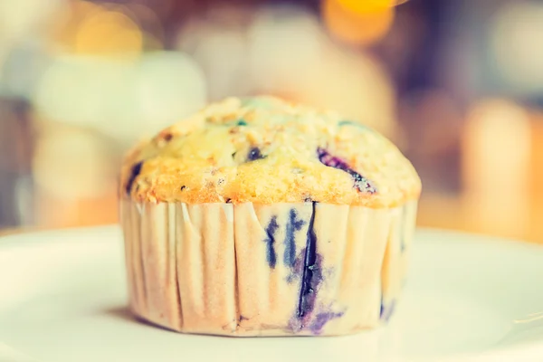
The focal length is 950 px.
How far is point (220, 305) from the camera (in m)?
0.22
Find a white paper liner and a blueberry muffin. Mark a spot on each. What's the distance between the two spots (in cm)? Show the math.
White paper liner: at (265, 266), depth ≈ 22.1 cm
Blueberry muffin: at (266, 222), depth ≈ 21.8 cm
Gap across the image ≈ 1.0 cm
Depth gap = 22.1 − 21.8 = 0.3 cm
Total distance = √(gap across the image² + depth gap²) = √(1.0² + 0.3²) = 1.0 cm
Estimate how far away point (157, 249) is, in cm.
22.8
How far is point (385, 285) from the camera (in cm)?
23.3
